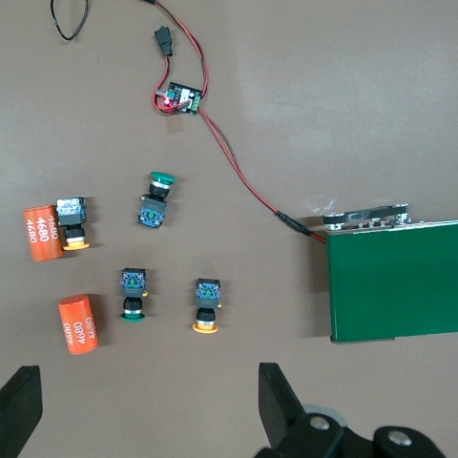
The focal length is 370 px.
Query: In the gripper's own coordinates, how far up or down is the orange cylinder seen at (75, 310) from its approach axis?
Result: down: 87 mm
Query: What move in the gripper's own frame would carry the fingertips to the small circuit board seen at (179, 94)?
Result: right: 16 mm, up: 227 mm, forward: 383 mm
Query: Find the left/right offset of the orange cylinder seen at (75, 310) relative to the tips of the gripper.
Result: left: 140 mm
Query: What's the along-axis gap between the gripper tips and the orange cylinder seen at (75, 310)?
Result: 382 mm
